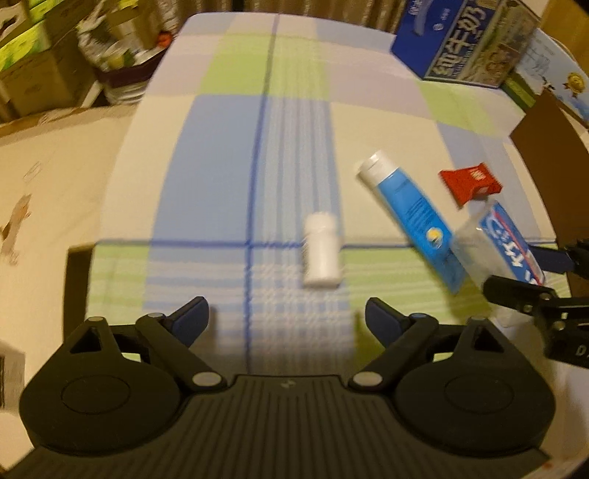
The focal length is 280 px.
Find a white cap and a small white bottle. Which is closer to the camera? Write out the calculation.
White cap: pixel (378, 167), depth ≈ 21.3 cm
Small white bottle: pixel (321, 254), depth ≈ 17.9 cm
Comparison: 17.9 < 21.3
Closer: small white bottle
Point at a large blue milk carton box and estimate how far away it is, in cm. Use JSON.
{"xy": [464, 41], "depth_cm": 27.2}
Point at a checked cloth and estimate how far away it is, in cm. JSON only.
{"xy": [236, 129], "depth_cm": 24.2}
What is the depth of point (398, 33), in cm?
33.2
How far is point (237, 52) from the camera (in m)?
0.306
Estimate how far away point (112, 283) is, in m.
0.170
